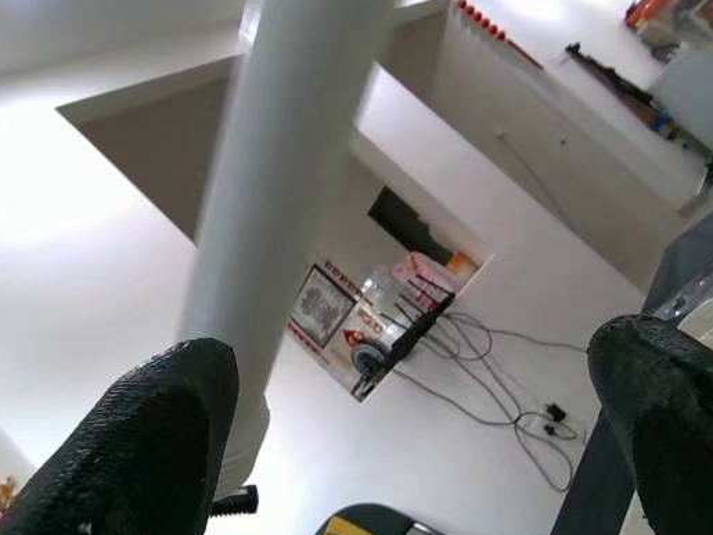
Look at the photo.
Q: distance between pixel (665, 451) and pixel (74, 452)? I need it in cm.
~7.5cm
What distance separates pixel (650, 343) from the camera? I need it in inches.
~3.2in
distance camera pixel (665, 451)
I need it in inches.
~3.0in
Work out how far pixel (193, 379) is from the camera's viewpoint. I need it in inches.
~3.2in
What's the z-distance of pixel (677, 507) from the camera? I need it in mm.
~72mm
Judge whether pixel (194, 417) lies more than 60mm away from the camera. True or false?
True
